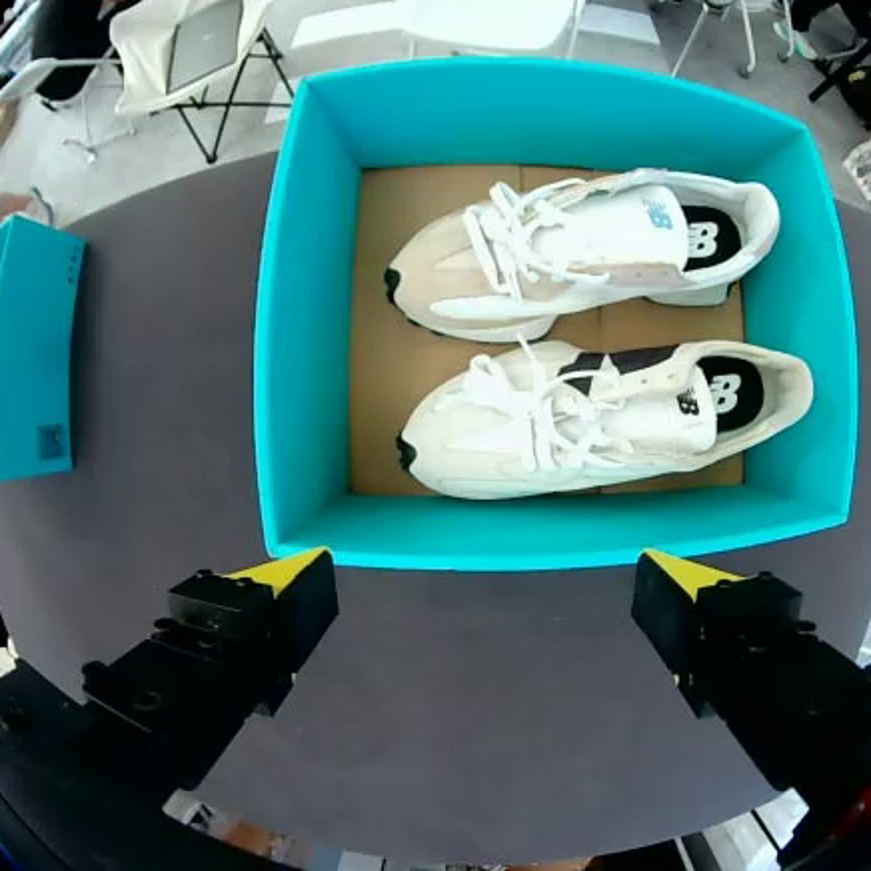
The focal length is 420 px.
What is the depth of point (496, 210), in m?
0.244
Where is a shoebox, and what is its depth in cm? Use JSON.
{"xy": [392, 146], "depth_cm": 29.2}
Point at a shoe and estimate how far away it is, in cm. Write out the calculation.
Pixel: (548, 416)
Endpoints: (598, 353), (613, 482)
Apparent span = sqrt((613 - 598)^2 + (482 - 353)^2) = 130 px
Real span ≈ 8.2 cm
Depth = focal length * real span / apparent span = 420 * 8.2 / 130 = 26.5 cm
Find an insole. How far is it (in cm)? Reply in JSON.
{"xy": [734, 380], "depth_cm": 28.9}
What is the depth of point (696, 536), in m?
0.213
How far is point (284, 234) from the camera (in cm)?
20.6
